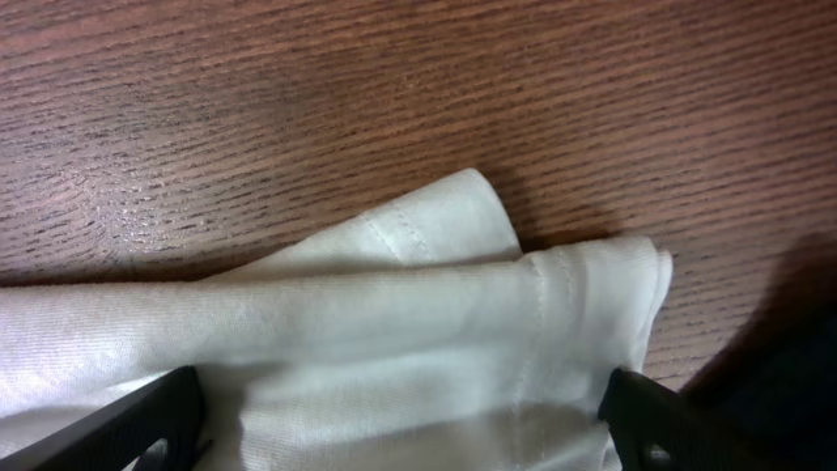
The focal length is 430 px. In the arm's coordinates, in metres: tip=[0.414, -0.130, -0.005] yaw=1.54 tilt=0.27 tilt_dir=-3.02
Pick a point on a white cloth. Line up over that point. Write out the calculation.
White cloth: at (432, 326)
Spot straight below the gripper: (413, 389)
Gap right in the picture ≈ 0.005 m
Gap up in the picture ≈ 0.015 m
Picture right, in the arm's axes = (cos(yaw), sin(yaw)) = (cos(1.54), sin(1.54)) = (0.031, 1.000)
Picture up, in the arm's axes = (-sin(yaw), cos(yaw)) = (-1.000, 0.031)
Move = gap right · picture right + gap up · picture up = 0.005 · (0.031, 1.000) + 0.015 · (-1.000, 0.031) = (-0.015, 0.005) m
Goal = tip + move = (0.414, -0.130) + (-0.015, 0.005) = (0.399, -0.125) m
Distance to move = √((-0.015)² + 0.005²) = 0.016 m
Already lined up (within 0.02 m)? 0.016 < 0.02, so yes
